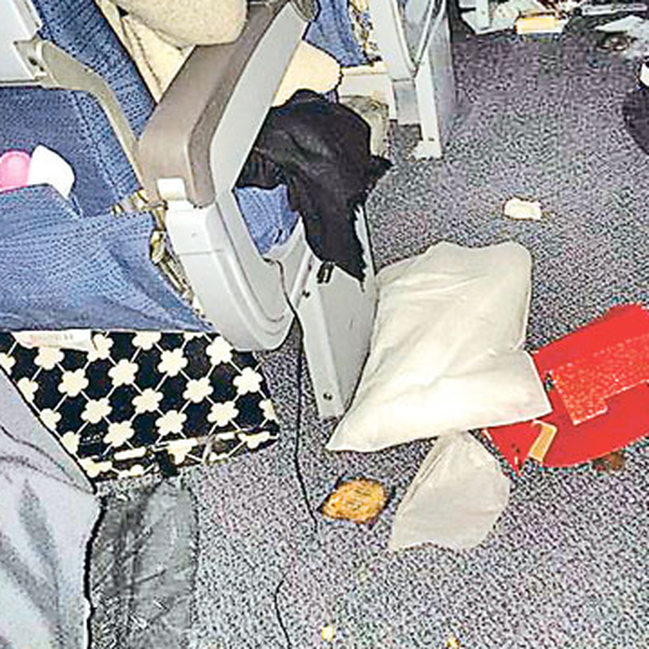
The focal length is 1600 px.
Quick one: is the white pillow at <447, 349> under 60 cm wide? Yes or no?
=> Yes
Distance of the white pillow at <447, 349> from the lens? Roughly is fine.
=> 205 cm
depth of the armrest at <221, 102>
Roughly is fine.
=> 165 cm
